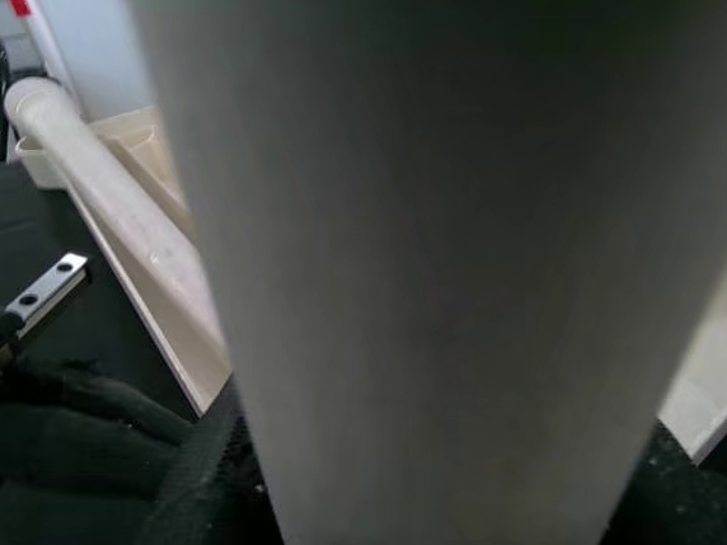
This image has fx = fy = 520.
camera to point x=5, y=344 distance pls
About 16.7 cm.
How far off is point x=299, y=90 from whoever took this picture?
About 3.9 cm.
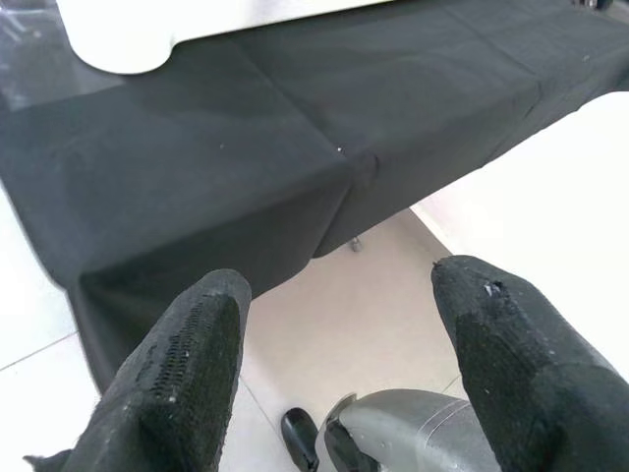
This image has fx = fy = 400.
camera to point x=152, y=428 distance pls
About 5.9 cm.
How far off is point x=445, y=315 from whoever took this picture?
About 8.9 cm.
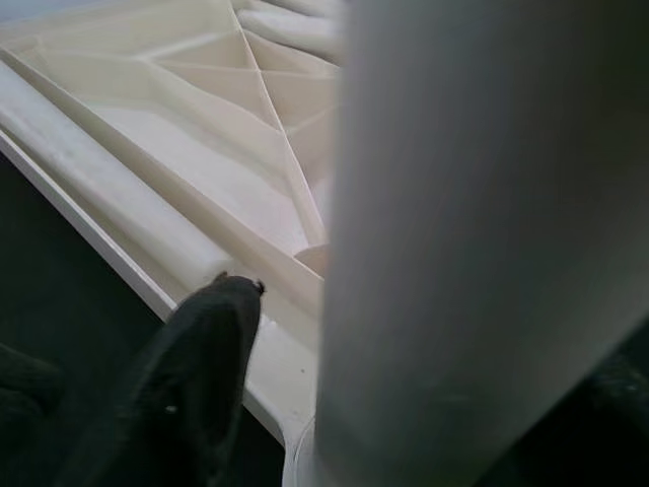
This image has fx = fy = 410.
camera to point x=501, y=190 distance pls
About 7.2 cm.
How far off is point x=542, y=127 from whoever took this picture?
About 6.5 cm.
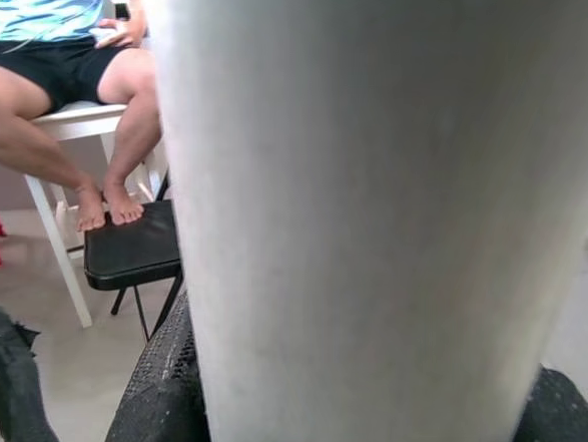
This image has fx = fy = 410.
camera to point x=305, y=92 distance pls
About 4.1 cm.
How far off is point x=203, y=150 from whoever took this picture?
About 4.7 cm.
